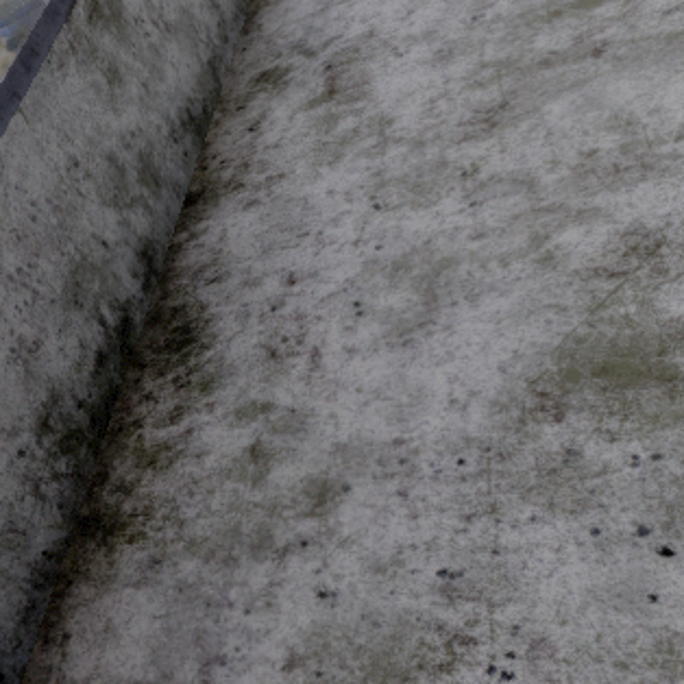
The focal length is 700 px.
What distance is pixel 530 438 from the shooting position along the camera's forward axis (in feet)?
5.54

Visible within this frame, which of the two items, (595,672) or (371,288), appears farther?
(371,288)

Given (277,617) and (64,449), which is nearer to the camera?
(277,617)

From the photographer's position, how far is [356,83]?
2.94 metres

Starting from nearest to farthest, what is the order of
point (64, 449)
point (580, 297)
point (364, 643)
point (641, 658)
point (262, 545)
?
1. point (641, 658)
2. point (364, 643)
3. point (262, 545)
4. point (580, 297)
5. point (64, 449)

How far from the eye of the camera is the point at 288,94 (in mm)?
3118

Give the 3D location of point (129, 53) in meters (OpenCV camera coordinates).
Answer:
(-0.84, -1.11, 2.75)

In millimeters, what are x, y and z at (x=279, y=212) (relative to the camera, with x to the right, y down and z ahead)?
(-244, -463, 2625)

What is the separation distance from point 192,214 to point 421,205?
1003 mm

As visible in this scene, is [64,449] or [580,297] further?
[64,449]

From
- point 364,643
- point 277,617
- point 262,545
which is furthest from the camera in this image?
point 262,545

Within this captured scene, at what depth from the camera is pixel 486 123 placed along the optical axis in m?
2.46

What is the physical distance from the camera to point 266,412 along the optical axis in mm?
2041

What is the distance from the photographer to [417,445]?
179 cm

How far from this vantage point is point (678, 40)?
7.68 ft

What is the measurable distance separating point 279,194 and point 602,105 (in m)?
1.07

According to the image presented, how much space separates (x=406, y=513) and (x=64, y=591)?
3.44 feet

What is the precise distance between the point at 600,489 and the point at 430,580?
0.40 m

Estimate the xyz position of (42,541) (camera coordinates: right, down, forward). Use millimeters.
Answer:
(-894, 594, 1914)

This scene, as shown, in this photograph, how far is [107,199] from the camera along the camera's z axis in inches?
97.5

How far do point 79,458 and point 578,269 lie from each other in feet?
5.06

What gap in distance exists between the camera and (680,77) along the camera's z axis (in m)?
2.24

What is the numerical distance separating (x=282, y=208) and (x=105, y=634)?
161 cm
